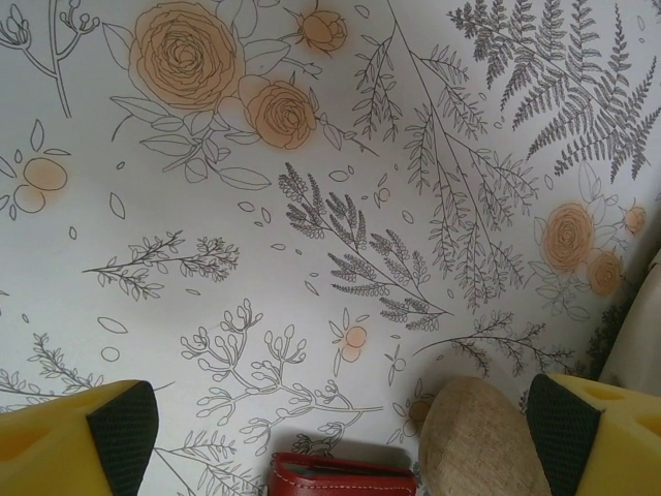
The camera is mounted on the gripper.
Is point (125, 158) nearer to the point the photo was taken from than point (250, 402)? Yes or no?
Yes
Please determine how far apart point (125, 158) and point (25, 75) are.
approx 0.039 m
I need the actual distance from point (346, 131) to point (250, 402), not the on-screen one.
It comes to 0.125 m.
